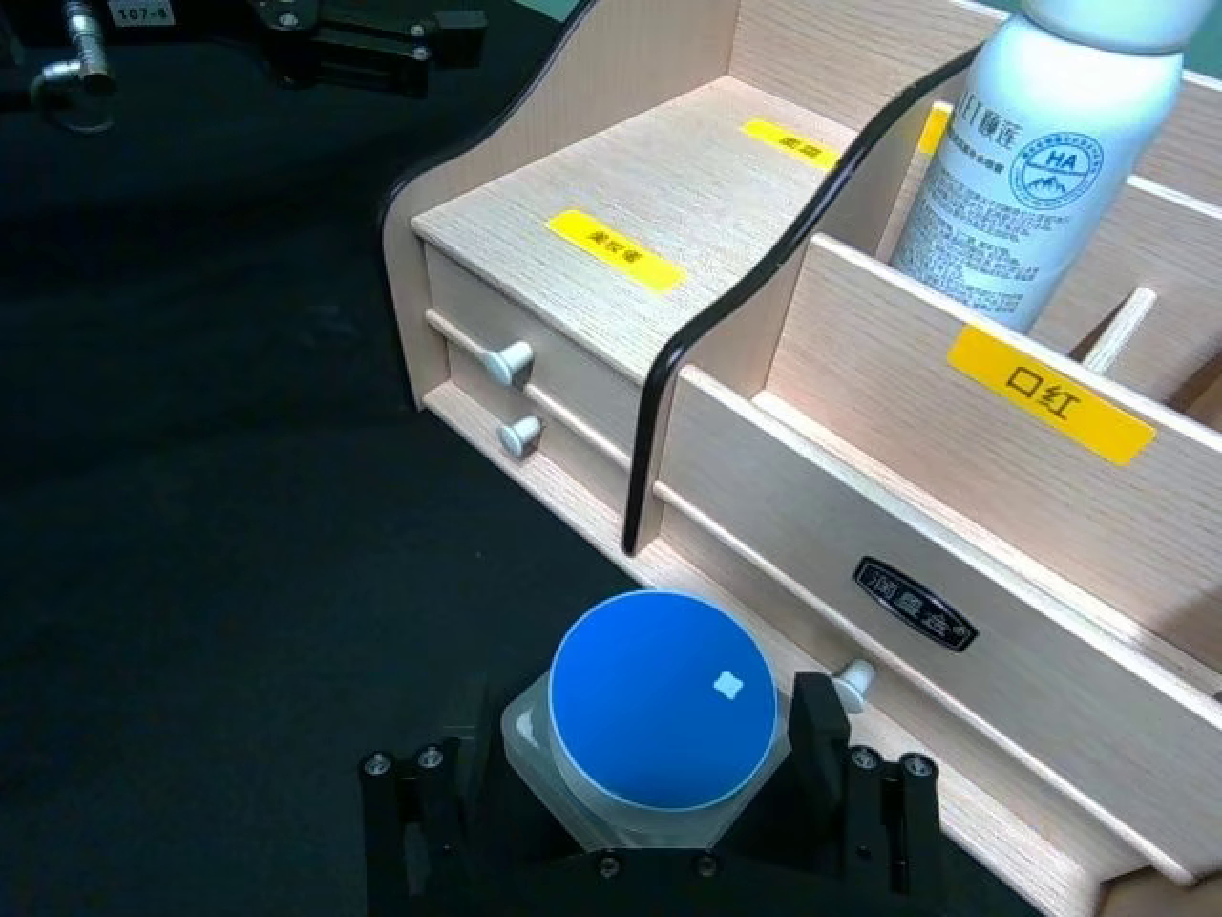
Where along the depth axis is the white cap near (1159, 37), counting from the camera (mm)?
152 mm
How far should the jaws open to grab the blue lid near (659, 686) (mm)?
52 mm
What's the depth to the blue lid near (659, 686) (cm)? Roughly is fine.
18 cm
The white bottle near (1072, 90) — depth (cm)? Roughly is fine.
16 cm
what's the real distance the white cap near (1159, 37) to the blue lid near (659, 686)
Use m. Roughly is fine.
0.17 m
